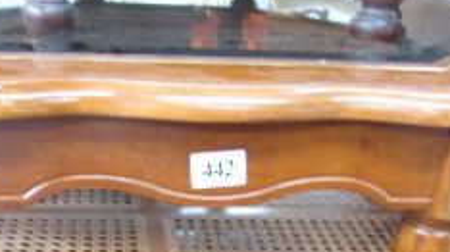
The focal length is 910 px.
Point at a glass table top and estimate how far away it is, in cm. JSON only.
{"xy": [135, 6], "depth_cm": 105.0}
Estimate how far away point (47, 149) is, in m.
0.741
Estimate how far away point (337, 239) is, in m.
1.330
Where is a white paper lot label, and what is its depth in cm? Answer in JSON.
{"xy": [218, 170], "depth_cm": 75.6}
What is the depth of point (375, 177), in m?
0.770
